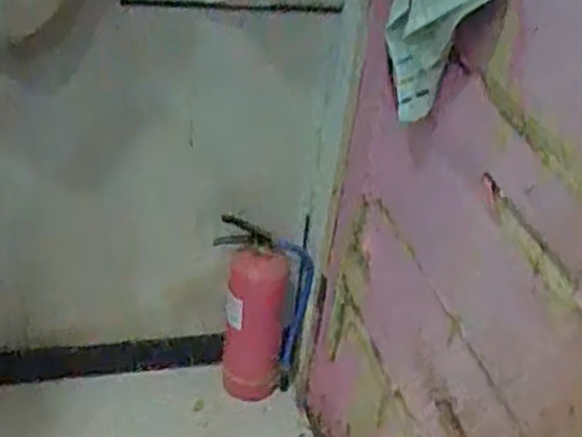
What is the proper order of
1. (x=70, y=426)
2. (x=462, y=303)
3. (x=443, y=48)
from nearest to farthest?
(x=443, y=48)
(x=462, y=303)
(x=70, y=426)

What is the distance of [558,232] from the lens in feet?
2.719

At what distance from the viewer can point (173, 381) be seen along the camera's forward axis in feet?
5.333

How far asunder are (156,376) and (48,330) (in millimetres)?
246

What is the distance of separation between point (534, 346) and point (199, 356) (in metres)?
0.892

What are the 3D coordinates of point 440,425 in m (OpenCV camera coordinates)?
(0.214, 0.296, 1.097)

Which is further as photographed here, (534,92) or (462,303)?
(462,303)

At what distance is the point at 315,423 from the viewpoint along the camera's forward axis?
1.581 metres

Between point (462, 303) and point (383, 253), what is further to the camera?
point (383, 253)

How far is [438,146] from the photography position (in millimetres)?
1083

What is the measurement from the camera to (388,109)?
1.103m

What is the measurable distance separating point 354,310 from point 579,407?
636 millimetres

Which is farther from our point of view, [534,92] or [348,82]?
[348,82]

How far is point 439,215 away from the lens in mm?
1067

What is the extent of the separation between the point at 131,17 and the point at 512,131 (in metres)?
0.632

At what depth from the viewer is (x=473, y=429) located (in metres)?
1.043

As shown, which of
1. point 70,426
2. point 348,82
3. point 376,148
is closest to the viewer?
point 376,148

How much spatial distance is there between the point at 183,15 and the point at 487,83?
0.578 m

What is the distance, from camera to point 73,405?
5.213 feet

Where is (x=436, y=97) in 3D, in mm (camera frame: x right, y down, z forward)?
(192, -160, 1018)

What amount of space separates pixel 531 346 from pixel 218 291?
2.673 feet

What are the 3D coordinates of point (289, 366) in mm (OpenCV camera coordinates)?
(-3, 312, 1616)

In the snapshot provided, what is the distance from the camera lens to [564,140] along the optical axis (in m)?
0.819
